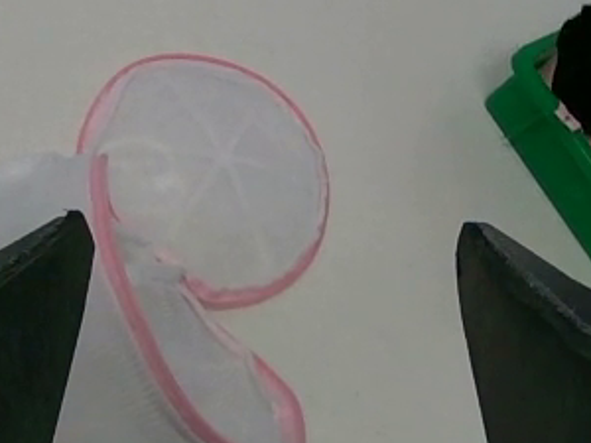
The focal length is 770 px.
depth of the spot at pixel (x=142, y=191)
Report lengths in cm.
43.5 centimeters
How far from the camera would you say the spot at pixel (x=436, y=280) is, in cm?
51.9 centimeters
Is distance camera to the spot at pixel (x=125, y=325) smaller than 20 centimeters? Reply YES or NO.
NO
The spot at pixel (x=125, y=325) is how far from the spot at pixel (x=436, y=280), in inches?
11.6 inches
